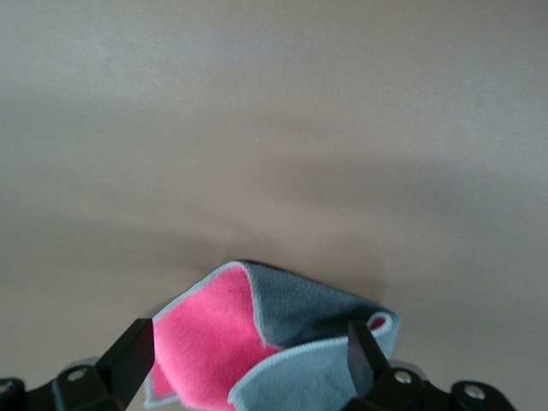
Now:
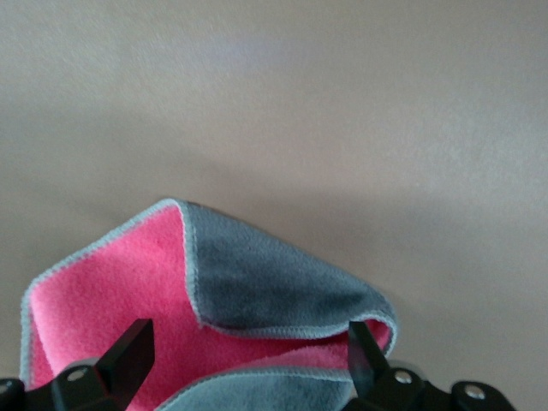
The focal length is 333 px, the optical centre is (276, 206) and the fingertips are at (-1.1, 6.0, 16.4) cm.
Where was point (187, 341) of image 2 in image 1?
[255, 357]
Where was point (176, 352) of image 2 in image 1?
[249, 365]
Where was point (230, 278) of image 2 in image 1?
[284, 314]
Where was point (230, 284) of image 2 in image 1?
[285, 318]
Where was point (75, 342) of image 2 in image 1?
[184, 365]
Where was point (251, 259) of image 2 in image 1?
[298, 300]
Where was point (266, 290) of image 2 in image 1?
[310, 319]
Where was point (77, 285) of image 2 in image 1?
[177, 325]
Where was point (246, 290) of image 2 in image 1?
[296, 320]
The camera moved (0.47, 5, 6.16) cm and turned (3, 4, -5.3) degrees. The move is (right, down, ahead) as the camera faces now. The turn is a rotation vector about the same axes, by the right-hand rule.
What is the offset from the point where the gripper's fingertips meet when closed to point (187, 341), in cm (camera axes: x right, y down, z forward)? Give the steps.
Match in image 1: (255, 357)
Lens distortion: small
With the camera's turn undone = (255, 357) rotated by (-3, -4, 5.3) degrees = (215, 376)
Parallax in y = 376 - 341 = 35 px
Pixels from centre = 376 - 206 = 170 px
Depth = (focal length * move down - pixels from centre * move ahead) / parallax = (333 * 5 - 170 * 6.16) / 35 = (1665 - 1047.2) / 35 = 617.8 / 35 = 17.7 cm
Right of the camera = (x - centre x) * depth / focal length = (187 - 276) * 17.7 / 333 = -4.7 cm
Down from the camera = (y - centre y) * depth / focal length = (341 - 206) * 17.7 / 333 = 7.2 cm
Offset = (right, down, depth) - fingertips = (-4.7, 7.2, 17.7) - (-1.1, 6.0, 16.4) = (-3.6, 1.2, 1.3) cm
Between the fingers? maybe
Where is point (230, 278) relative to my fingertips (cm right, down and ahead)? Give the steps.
Match in image 1: (284, 314)
Lens distortion: small
With the camera's turn undone = (284, 314) rotated by (-3, -4, 5.3) degrees = (250, 333)
Parallax in y = 333 - 278 = 55 px
Pixels from centre = 333 - 206 = 127 px
Depth = (focal length * move down - pixels from centre * move ahead) / parallax = (333 * 5 - 127 * 6.16) / 55 = (1665 - 782.32) / 55 = 882.68 / 55 = 16.0 cm
Right of the camera = (x - centre x) * depth / focal length = (230 - 276) * 16.0 / 333 = -2.2 cm
Down from the camera = (y - centre y) * depth / focal length = (278 - 206) * 16.0 / 333 = 3.5 cm
Offset = (right, down, depth) - fingertips = (-2.2, 3.5, 16.0) - (-1.1, 6.0, 16.4) = (-1.1, -2.5, -0.4) cm
Between the fingers? no
